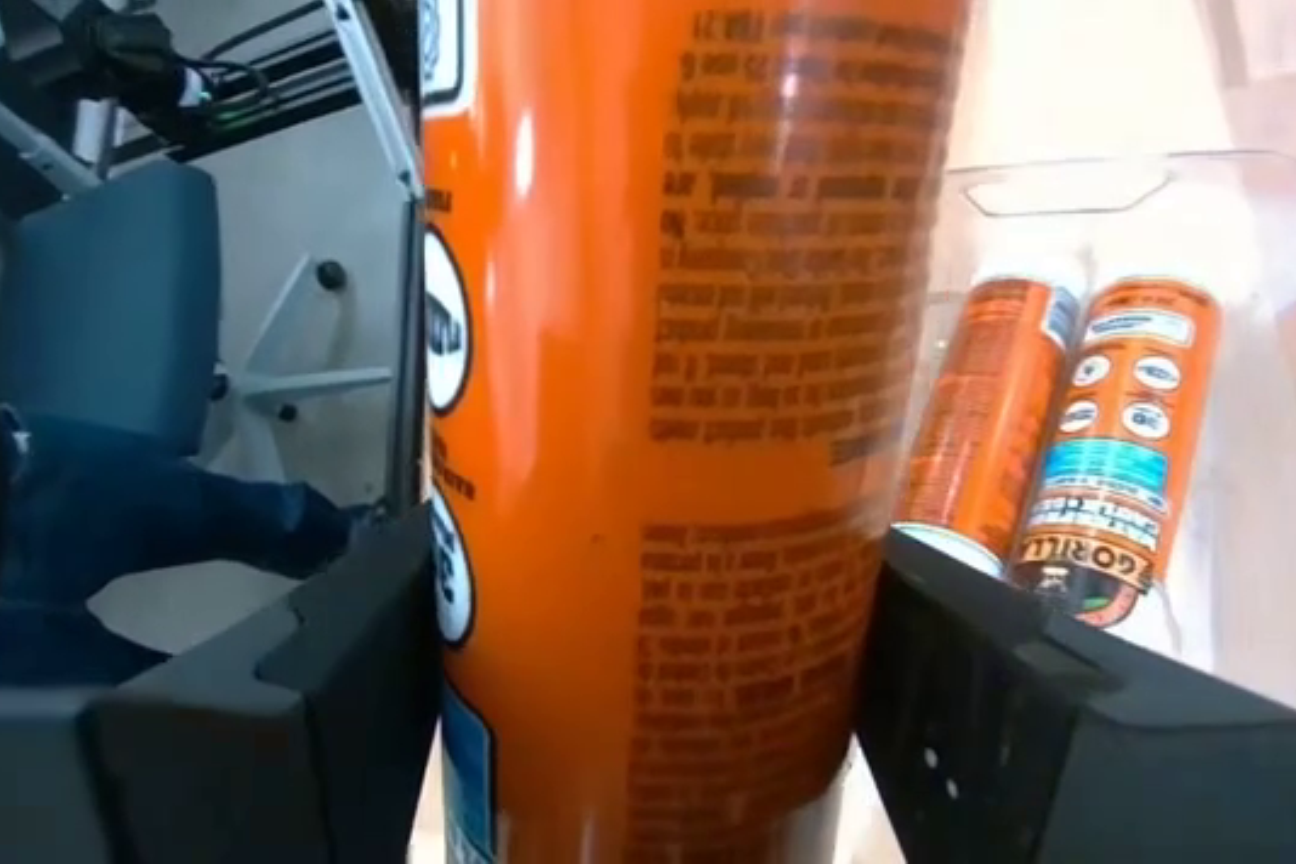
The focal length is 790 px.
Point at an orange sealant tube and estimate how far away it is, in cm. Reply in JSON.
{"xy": [688, 137], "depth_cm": 5.6}
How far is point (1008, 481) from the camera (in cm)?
32.5
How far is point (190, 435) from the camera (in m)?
1.123
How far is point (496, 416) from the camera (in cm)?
6.7
